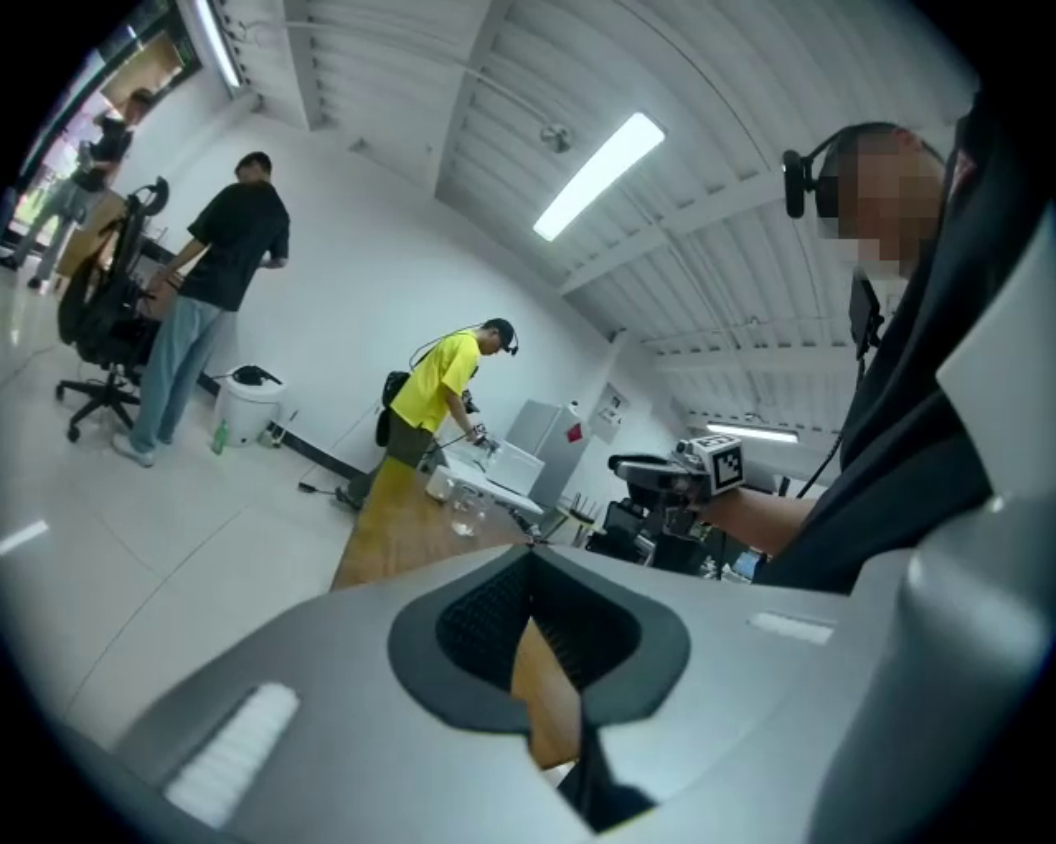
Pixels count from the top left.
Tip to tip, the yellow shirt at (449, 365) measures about 0.65 m.
